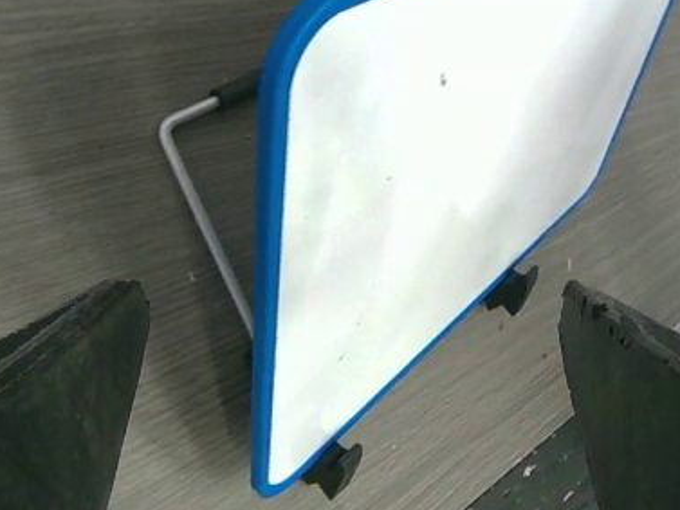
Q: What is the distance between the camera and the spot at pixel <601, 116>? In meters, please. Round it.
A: Approx. 0.38 m.
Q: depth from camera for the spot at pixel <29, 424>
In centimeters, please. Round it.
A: Approx. 10 cm.
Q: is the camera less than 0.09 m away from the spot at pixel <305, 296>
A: No.
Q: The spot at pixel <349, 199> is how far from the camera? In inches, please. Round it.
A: Approx. 8 in.
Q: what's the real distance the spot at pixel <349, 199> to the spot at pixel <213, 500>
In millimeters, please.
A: Approx. 157 mm.
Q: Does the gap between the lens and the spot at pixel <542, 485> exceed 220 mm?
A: Yes.
